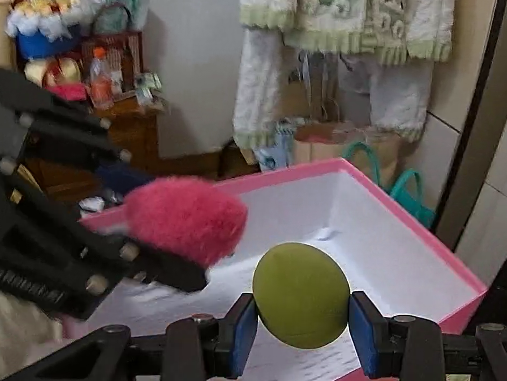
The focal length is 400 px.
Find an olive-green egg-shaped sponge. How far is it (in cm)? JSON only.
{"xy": [299, 286], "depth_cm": 13.4}
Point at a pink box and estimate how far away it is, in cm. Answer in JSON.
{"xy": [329, 206], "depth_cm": 44.5}
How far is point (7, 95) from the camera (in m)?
0.146
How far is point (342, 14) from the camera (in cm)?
84.3
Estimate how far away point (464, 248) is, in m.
1.070
